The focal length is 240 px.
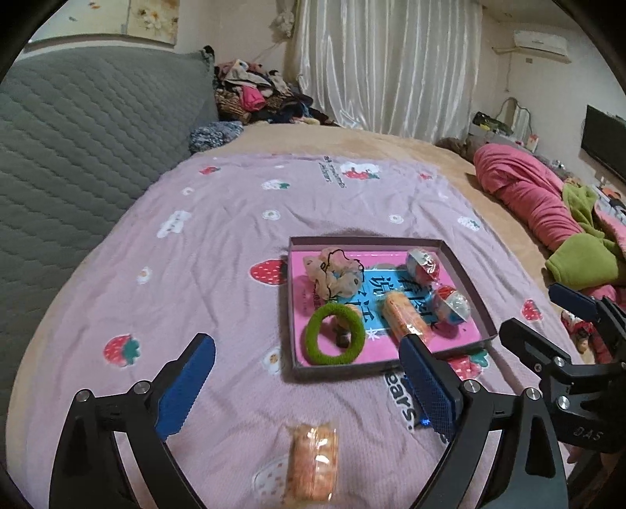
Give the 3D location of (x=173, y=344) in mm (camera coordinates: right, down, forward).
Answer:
(-174, 98, 264)

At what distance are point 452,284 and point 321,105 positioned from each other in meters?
2.264

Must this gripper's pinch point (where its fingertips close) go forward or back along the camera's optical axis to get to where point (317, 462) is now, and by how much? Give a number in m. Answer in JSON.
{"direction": "forward", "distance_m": 0.037}

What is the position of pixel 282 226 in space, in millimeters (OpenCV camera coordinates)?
(-52, -81, 460)

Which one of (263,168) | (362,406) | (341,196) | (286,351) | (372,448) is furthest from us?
(263,168)

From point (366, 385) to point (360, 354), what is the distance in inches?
1.66

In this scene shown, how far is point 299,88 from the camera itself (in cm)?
186.2

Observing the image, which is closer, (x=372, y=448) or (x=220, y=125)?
(x=372, y=448)

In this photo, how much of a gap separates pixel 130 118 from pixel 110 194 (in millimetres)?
278

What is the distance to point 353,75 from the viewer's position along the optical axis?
5.774 ft

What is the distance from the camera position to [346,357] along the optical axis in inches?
10.28

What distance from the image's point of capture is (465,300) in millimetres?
289

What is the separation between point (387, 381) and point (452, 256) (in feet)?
0.904

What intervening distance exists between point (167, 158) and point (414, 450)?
1.076 meters

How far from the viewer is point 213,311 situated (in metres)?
0.313

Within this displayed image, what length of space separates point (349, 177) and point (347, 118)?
72.05 inches

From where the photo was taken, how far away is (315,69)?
173.8 centimetres

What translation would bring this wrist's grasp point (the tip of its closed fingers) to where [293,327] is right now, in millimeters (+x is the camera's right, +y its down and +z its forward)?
(-20, 39, 169)

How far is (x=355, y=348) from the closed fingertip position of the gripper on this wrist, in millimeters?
157

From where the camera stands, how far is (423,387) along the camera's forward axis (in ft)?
0.271

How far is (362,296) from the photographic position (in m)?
0.354

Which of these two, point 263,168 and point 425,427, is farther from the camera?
point 263,168

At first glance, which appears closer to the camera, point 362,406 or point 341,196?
point 362,406

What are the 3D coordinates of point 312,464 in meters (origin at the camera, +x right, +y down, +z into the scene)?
(0.003, 0.177, 0.165)

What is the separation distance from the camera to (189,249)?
39.6cm

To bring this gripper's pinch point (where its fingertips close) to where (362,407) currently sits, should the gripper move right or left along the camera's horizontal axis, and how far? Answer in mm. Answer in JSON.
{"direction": "right", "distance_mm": 60}

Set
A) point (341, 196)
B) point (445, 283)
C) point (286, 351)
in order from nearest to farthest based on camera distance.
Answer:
point (286, 351) → point (445, 283) → point (341, 196)
